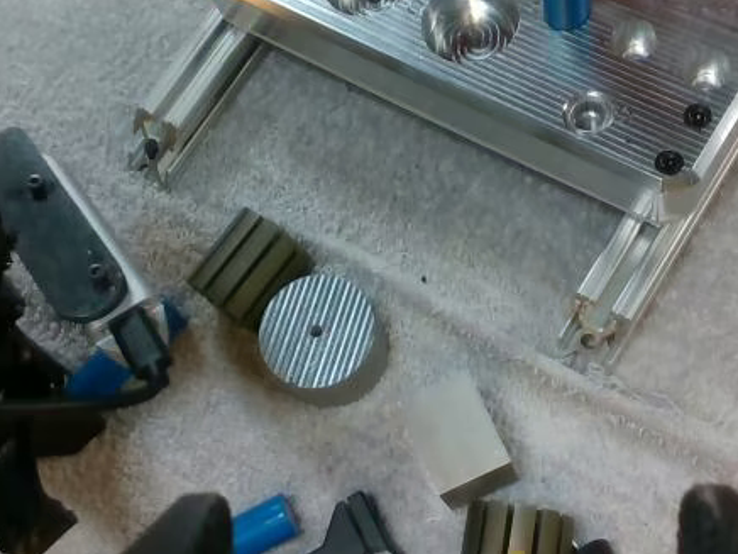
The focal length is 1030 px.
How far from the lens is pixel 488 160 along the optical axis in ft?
1.510

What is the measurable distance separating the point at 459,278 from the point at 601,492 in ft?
0.350

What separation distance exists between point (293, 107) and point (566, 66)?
142 mm

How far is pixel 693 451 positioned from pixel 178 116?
26.7cm

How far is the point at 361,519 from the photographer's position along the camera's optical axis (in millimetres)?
406

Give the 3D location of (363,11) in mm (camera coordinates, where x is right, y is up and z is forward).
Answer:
(-2, 113, 438)

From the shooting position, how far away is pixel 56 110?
518mm

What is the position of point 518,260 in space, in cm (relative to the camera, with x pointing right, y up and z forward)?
(6.5, 0.7, 44.2)

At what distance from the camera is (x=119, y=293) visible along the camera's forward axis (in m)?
0.349

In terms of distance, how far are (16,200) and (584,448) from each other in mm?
234

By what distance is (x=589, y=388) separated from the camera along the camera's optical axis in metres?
0.417

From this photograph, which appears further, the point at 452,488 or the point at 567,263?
the point at 567,263

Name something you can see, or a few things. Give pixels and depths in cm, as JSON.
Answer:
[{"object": "ribbed block", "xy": [253, 268], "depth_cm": 43.1}, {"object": "pale block", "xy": [454, 436], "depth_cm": 38.6}, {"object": "ribbed disc", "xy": [322, 334], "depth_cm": 41.9}]

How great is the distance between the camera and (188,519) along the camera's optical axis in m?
0.104

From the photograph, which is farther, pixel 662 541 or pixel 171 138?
pixel 171 138

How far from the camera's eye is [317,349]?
1.367ft

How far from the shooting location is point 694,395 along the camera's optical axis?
0.407 metres
